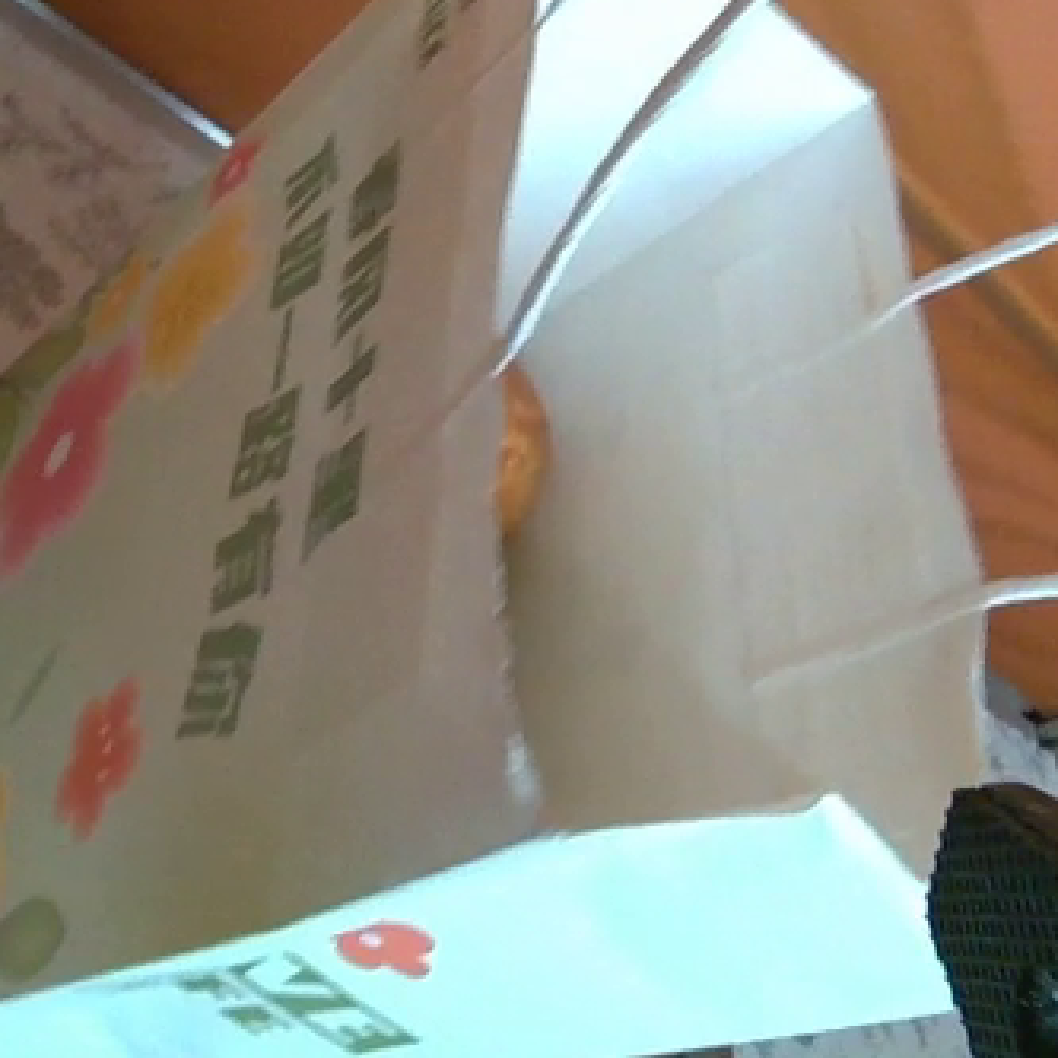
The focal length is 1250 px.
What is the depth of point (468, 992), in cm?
23.0
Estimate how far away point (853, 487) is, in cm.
24.7
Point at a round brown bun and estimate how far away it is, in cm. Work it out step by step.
Pixel: (529, 452)
Endpoints: (520, 526), (529, 380)
Size in pixels = sqrt((529 - 520)^2 + (526 - 380)^2) = 146 px
Actual size ≈ 3.9 cm
Depth = focal length * actual size / size in pixels = 1250 * 3.9 / 146 = 33.4 cm
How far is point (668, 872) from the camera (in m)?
0.179
